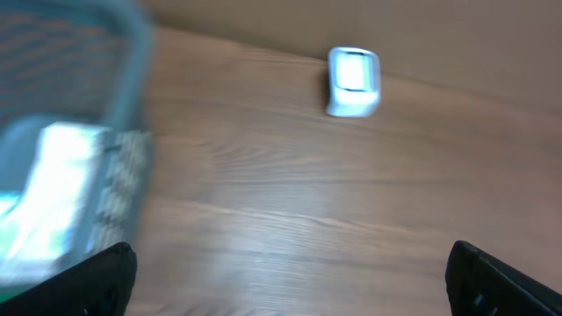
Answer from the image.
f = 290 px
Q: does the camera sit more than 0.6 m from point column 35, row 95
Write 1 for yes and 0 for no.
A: 0
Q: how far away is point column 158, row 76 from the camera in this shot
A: approximately 0.571 m
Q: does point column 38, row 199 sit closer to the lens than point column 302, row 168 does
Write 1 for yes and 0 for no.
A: 1
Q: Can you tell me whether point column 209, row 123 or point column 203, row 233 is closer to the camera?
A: point column 203, row 233
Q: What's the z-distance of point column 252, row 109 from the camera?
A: approximately 0.588 m
